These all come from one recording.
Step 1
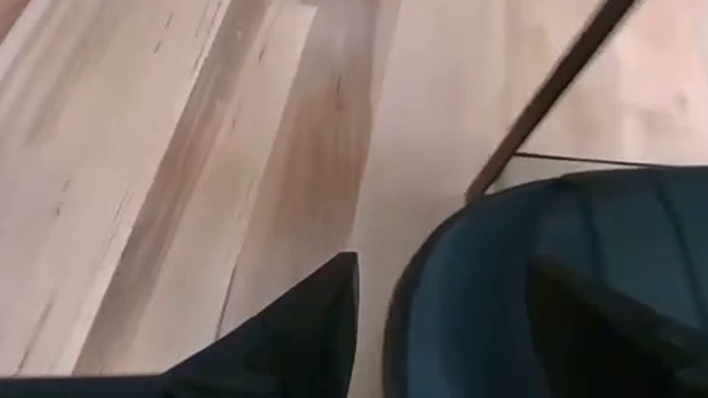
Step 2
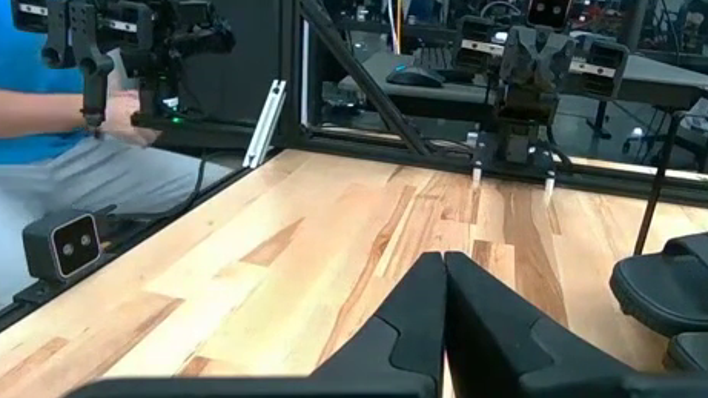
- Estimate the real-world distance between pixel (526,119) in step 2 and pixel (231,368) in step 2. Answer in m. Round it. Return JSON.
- {"value_m": 0.55}
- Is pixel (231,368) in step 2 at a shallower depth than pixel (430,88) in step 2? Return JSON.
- {"value": true}
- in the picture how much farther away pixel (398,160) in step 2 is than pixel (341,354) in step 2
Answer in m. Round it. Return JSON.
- {"value_m": 0.72}
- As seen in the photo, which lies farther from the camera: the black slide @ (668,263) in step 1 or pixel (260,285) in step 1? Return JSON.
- {"value": "pixel (260,285) in step 1"}
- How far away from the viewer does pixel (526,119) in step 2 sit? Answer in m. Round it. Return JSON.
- {"value_m": 0.71}
